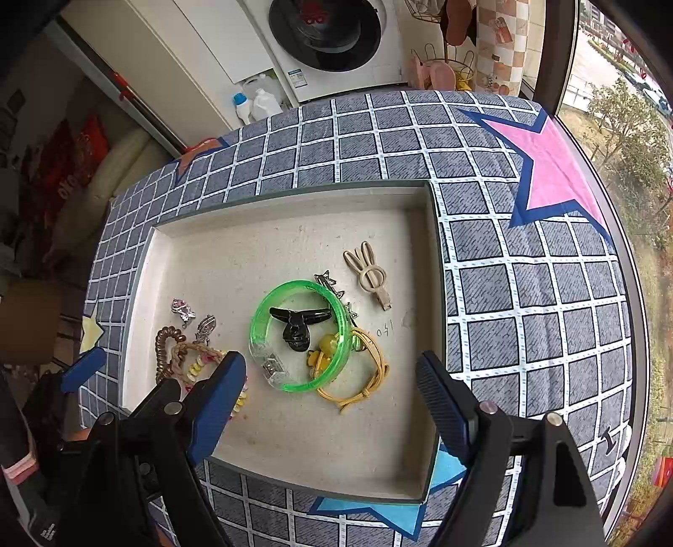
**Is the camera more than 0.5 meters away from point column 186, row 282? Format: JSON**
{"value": false}

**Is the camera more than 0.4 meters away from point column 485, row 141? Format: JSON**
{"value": false}

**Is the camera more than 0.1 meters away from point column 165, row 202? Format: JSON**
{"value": true}

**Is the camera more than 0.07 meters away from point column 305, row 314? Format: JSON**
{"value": true}

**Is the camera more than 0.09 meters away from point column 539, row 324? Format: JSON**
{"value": true}

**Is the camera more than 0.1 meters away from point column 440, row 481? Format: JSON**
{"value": true}

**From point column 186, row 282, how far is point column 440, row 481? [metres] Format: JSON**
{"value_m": 0.289}

